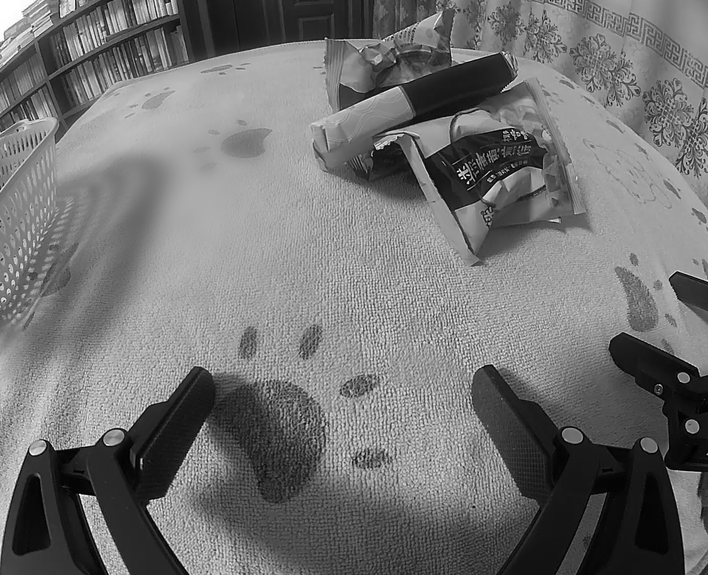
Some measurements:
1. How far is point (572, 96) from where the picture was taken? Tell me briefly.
327 mm.
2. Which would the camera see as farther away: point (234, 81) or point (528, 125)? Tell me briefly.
Point (234, 81) is farther.
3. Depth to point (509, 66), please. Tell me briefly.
Looks like 114 mm.
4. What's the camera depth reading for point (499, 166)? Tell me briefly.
I'd estimate 126 mm.
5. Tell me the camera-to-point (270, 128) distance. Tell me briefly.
Its depth is about 214 mm.
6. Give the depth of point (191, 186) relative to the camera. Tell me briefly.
Around 174 mm.
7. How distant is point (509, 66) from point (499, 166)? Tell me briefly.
It's about 56 mm.
